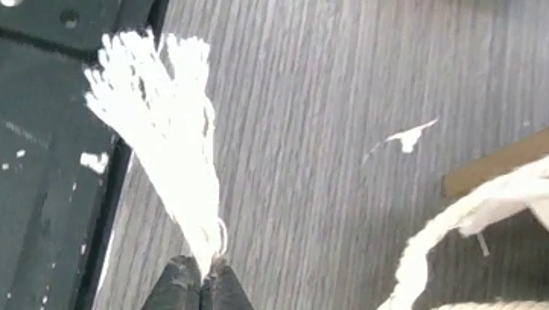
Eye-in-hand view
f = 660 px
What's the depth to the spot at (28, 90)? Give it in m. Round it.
Looks like 0.21 metres.
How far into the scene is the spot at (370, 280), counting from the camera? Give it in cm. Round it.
Approximately 24 centimetres.
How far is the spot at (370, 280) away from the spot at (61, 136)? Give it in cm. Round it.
The distance is about 12 centimetres.
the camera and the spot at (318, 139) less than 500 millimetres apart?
yes
